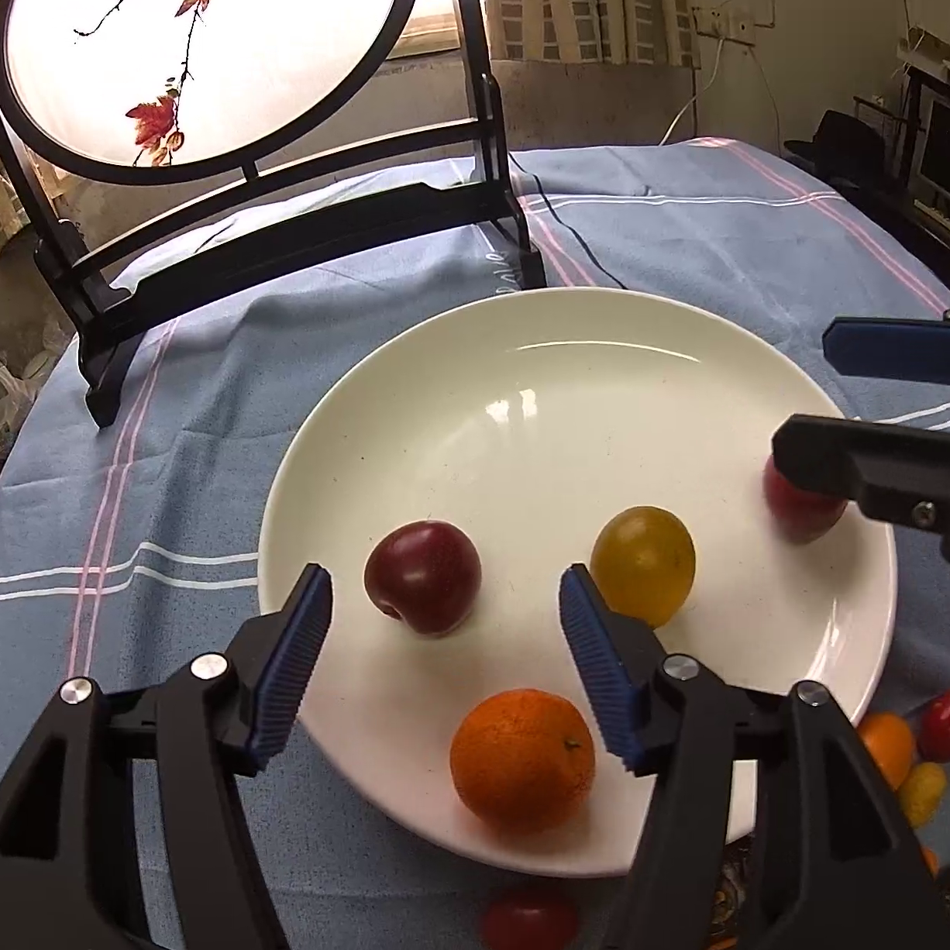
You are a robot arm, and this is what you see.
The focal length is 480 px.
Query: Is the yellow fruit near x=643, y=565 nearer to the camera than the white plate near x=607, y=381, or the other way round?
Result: The yellow fruit, I think.
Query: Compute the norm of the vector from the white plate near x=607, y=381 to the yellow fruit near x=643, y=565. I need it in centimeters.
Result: It comes to 12cm.
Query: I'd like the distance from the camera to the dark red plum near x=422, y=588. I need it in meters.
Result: Its depth is about 0.15m.
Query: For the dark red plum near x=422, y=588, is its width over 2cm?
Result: yes
